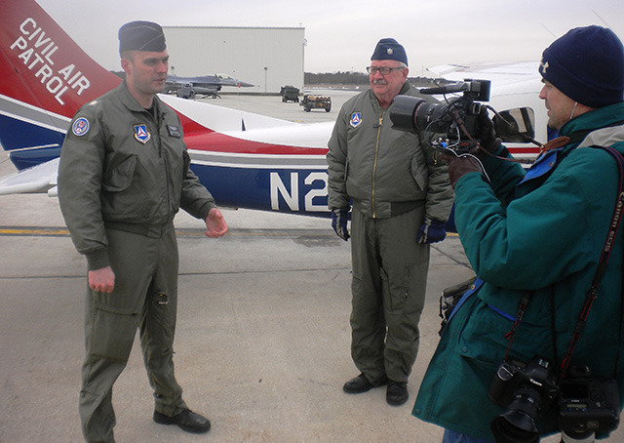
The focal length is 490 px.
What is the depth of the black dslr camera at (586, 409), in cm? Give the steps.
Opposite edges: (586, 366), (586, 442)
Real span ≈ 19.5 cm
Span in pixels = 442 - 366 = 76 px
Depth = focal length × real span / span in pixels = 490 × 19.5 / 76 = 125.7 cm
